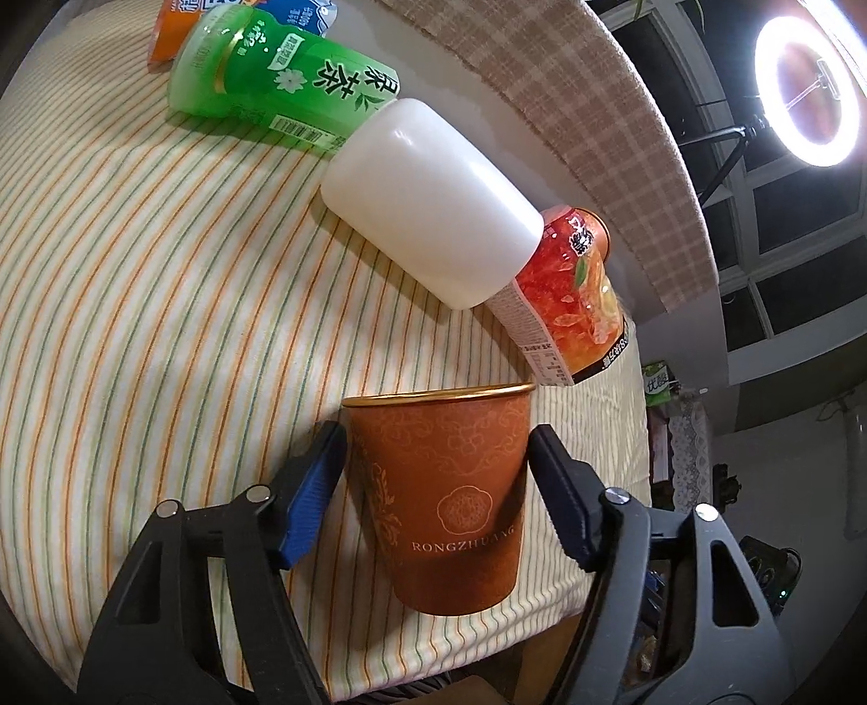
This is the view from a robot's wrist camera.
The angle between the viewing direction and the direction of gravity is 44°.
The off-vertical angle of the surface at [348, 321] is 90°.
